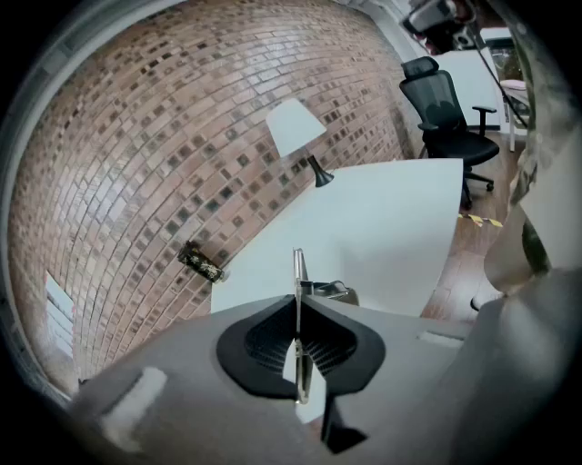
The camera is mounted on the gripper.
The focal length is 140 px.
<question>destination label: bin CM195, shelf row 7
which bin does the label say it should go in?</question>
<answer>the label says it should go in bin CM195.</answer>
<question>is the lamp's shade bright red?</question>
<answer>no, the shade is white</answer>
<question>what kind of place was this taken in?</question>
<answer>it's an indoor room with a brick-patterned wall and a white table.</answer>
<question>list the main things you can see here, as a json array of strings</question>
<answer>["white table", "lamp", "office chair", "brick wall", "gripper"]</answer>
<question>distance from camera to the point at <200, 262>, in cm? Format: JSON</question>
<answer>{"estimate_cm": 44.9}</answer>
